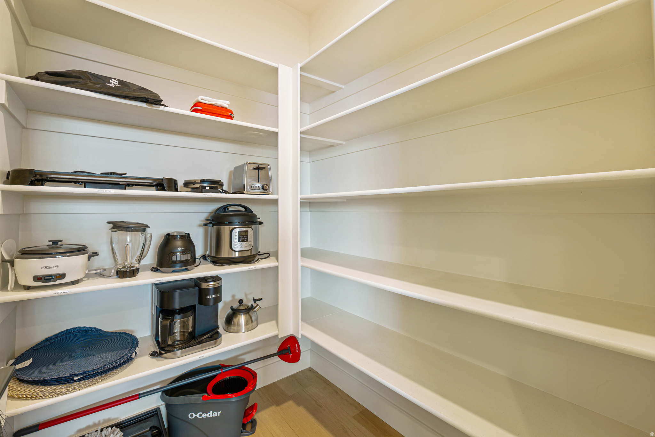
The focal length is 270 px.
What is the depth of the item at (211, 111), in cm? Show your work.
Opposite edges: (190, 107), (233, 116)
Actual size ≈ 22.5 cm
Size in pixels = √((233 − 190)² + (116 − 107)²) = 44 px
Distance from the camera = focal length × actual size ÷ size in pixels = 270 × 22.5 ÷ 44 = 138.1 cm
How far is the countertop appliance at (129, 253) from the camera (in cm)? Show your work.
Opposite edges: (128, 221), (128, 277)
Actual size ≈ 25.3 cm
Size in pixels = 277 − 221 = 56 px
Distance from the camera = focal length × actual size ÷ size in pixels = 270 × 25.3 ÷ 56 = 122.0 cm
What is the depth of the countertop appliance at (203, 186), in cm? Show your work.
Opposite edges: (182, 184), (223, 186)
Actual size ≈ 21.3 cm
Size in pixels = √((223 − 182)² + (186 − 184)²) = 41 px
Distance from the camera = focal length × actual size ÷ size in pixels = 270 × 21.3 ÷ 41 = 140.3 cm
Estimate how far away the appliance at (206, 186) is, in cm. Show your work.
Opposite edges: (182, 185), (223, 186)
Actual size ≈ 21.3 cm
Size in pixels = √((223 − 182)² + (186 − 185)²) = 41 px
Distance from the camera = focal length × actual size ÷ size in pixels = 270 × 21.3 ÷ 41 = 140.3 cm
